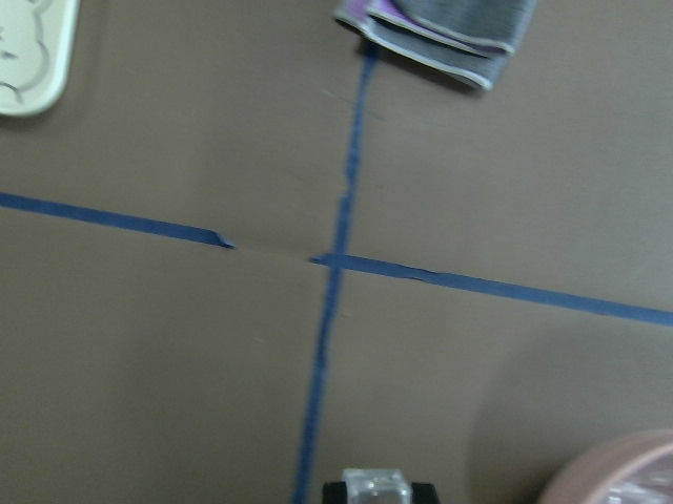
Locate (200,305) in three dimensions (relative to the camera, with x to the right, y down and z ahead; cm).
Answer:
(-9.7, 3.9, 34.2)

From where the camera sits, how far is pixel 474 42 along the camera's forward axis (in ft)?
1.120

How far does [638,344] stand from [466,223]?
15.0 cm

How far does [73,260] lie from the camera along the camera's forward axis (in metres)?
0.343

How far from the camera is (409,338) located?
1.126ft

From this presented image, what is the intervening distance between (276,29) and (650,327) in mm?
344

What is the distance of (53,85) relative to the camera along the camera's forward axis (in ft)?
1.126

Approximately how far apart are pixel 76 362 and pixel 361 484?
26.6cm

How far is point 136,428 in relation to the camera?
33.7cm

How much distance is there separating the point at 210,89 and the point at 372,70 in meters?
0.118

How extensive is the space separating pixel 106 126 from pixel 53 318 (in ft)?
0.464

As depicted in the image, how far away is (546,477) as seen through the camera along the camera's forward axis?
0.338m

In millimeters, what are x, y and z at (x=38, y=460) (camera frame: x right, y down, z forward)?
(-207, 146, 335)

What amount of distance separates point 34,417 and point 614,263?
42.4cm

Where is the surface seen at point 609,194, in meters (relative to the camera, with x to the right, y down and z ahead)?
(0.196, -0.040, 0.351)

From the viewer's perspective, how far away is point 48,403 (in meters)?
0.337

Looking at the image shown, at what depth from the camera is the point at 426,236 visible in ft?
1.140

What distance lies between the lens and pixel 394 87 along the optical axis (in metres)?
0.353
